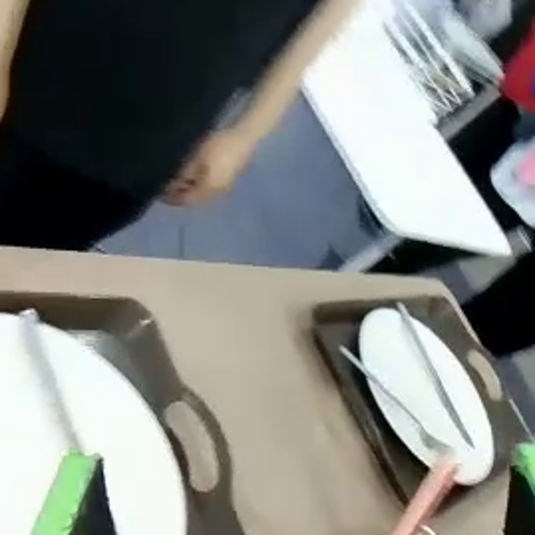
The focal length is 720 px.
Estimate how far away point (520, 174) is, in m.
2.06
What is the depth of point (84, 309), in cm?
59.7
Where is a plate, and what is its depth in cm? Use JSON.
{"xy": [386, 347], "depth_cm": 91.7}
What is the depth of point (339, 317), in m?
0.89
